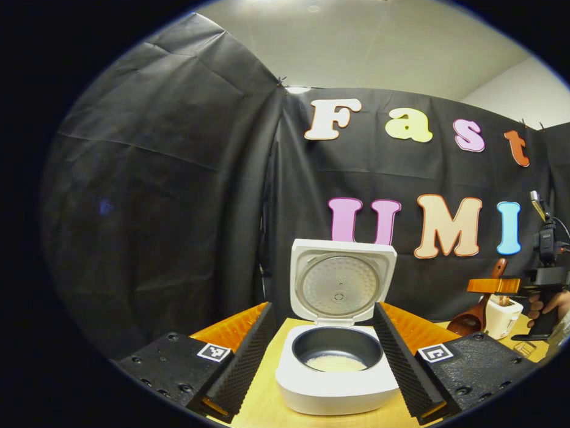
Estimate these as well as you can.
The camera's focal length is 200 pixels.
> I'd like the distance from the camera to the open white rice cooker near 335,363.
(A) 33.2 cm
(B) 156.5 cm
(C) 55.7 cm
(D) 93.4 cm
A
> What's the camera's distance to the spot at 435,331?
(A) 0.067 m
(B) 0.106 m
A
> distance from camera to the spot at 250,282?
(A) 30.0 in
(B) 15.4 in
A
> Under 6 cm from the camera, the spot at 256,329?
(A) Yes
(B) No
B
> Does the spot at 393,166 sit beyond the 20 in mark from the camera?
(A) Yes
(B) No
A
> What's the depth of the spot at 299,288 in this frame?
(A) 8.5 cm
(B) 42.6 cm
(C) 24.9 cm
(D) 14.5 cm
B
